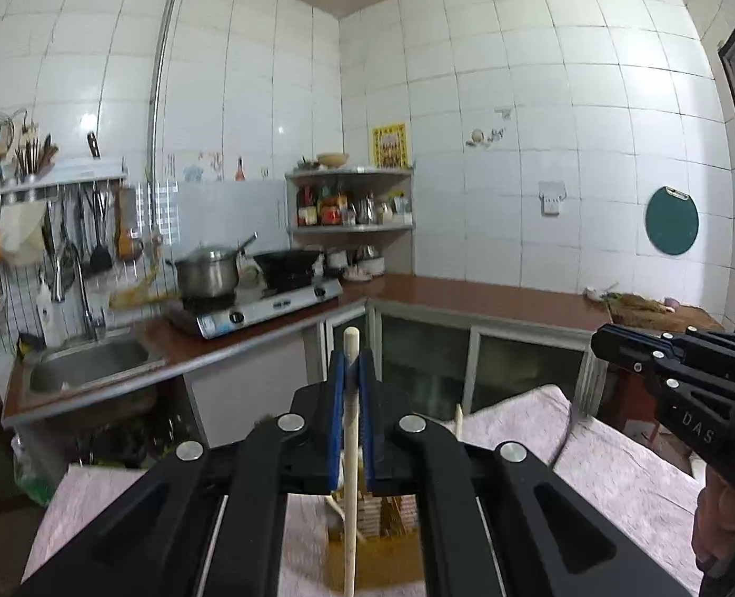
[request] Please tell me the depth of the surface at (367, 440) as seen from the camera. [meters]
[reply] 0.079 meters from the camera.
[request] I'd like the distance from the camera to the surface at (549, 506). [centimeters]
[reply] Roughly 5.3 centimeters from the viewpoint.
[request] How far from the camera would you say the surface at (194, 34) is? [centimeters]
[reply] It's 107.5 centimeters away.
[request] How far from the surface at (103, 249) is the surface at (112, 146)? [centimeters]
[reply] ~47.6 centimeters
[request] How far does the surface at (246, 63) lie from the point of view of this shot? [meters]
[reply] Maybe 1.379 meters.
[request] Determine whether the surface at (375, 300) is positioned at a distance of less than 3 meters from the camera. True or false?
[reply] true
